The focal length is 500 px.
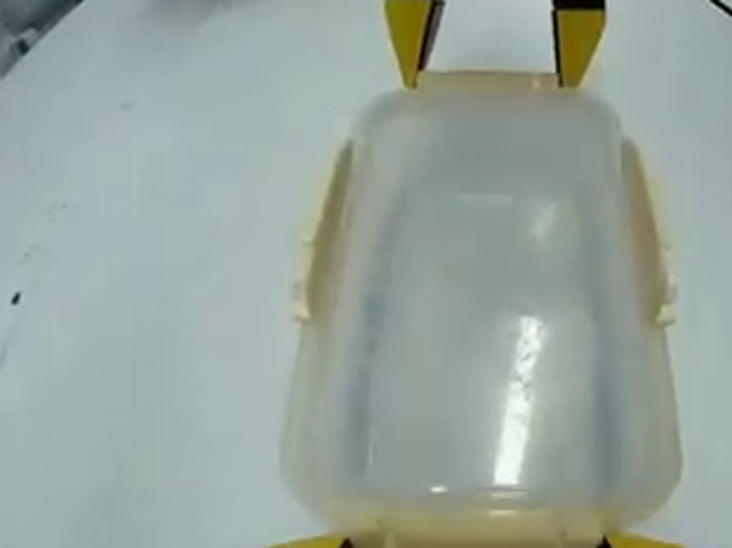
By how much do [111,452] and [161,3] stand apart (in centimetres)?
70.8

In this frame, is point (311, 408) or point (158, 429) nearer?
point (311, 408)

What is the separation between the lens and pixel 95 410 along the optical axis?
0.826ft

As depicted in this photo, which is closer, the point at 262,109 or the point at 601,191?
the point at 601,191

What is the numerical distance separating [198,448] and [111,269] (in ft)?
0.514

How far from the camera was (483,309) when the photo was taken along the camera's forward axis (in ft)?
0.658

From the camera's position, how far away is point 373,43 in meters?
0.389

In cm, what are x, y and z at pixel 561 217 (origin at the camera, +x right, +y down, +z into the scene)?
(8.7, -2.6, 21.3)

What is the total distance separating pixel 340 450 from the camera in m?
0.185

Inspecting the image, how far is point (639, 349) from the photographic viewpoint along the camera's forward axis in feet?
0.570

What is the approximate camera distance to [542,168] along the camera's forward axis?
22.6cm

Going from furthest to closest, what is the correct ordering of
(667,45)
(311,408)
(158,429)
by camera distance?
1. (667,45)
2. (158,429)
3. (311,408)

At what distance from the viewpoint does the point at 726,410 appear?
159mm

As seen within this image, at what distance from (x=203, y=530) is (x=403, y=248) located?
159 millimetres

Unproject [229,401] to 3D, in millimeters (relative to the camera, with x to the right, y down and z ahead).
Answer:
(-68, 58, 229)

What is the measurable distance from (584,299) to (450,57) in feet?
0.806

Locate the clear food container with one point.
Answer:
[486,311]

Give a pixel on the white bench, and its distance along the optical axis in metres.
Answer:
[90, 323], 0.291 metres

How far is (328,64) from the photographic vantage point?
38.1cm
